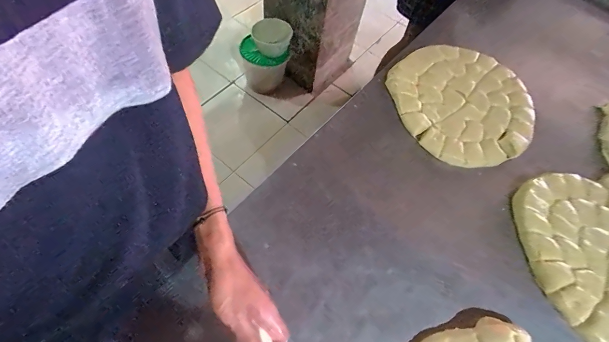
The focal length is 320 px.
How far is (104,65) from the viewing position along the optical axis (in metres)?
0.22

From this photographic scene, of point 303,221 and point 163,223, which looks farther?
point 303,221

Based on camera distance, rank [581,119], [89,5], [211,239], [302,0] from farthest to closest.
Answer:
[302,0]
[581,119]
[211,239]
[89,5]

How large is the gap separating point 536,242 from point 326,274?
15.11 inches

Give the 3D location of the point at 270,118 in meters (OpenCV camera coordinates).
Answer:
(-0.193, -0.297, 1.803)

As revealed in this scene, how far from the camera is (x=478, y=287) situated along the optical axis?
53.2 centimetres

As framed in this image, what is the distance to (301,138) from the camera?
176.2 centimetres

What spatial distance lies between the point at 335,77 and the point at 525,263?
5.211 feet

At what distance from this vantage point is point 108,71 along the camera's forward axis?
0.22 metres

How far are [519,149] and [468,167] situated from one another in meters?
0.15

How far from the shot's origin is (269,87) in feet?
6.01

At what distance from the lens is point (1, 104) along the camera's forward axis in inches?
6.68

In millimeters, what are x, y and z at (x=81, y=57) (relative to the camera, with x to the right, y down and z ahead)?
(-142, -72, 202)

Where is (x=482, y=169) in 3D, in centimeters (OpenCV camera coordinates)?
(37.4, -0.3, 67.1)

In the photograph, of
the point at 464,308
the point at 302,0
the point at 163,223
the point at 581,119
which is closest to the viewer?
the point at 163,223

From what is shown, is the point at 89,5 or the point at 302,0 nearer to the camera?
the point at 89,5

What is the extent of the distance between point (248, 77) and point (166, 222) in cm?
164.4

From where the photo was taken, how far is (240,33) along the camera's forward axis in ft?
5.54

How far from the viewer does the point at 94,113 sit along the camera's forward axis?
8.87 inches

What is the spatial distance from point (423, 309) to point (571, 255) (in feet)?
0.97

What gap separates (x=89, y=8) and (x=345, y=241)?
0.48 m

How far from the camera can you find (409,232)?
0.59 m
